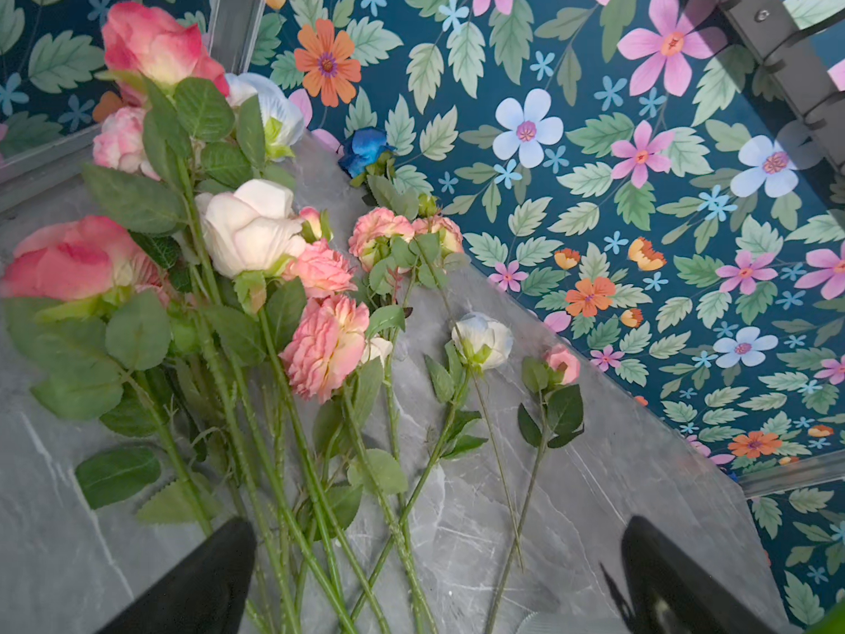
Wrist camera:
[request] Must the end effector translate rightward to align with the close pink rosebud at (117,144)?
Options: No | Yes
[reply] No
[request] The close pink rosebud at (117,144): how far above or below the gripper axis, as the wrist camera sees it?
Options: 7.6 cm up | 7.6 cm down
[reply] 7.6 cm up
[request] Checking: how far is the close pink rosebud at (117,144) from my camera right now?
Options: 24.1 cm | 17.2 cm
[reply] 24.1 cm
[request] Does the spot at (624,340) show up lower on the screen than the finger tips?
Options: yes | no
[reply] no
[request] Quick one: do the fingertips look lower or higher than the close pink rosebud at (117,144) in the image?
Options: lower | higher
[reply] lower
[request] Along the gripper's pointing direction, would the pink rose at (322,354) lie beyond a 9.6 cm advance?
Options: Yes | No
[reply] Yes
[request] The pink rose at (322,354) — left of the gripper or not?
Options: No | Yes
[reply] Yes
